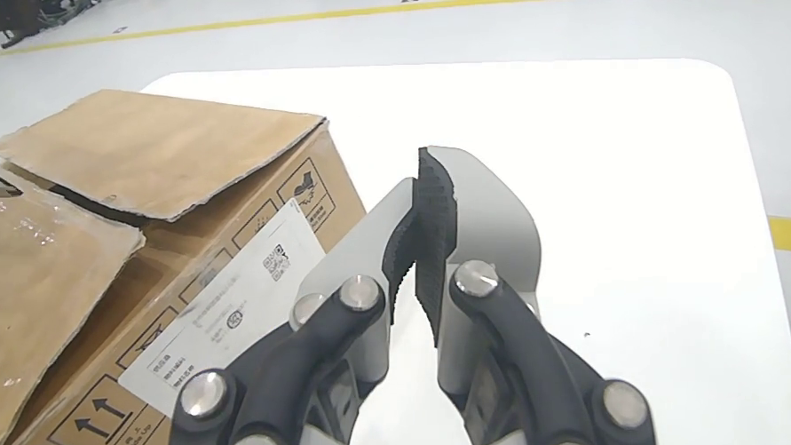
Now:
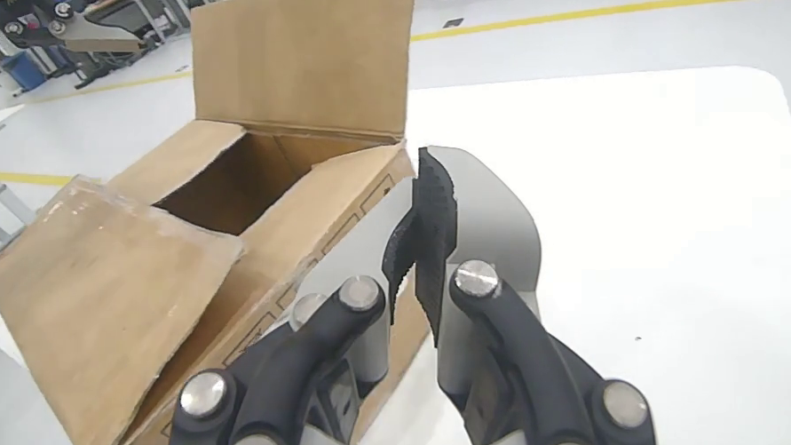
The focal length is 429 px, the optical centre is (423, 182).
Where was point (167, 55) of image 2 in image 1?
[104, 14]
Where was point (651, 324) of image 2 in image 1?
[598, 313]
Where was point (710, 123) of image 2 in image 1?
[663, 111]
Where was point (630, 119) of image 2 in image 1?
[586, 103]
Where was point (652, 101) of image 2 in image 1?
[607, 86]
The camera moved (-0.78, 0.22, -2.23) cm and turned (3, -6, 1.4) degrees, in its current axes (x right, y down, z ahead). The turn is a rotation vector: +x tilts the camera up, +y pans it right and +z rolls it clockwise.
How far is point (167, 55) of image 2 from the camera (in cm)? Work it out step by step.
Match in image 1: (104, 14)
Lens distortion: too large to triangulate
Depth ≈ 446.4 cm
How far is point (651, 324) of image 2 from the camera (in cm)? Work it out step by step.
Match in image 1: (598, 313)
Lens distortion: too large to triangulate
Depth ≈ 30.8 cm
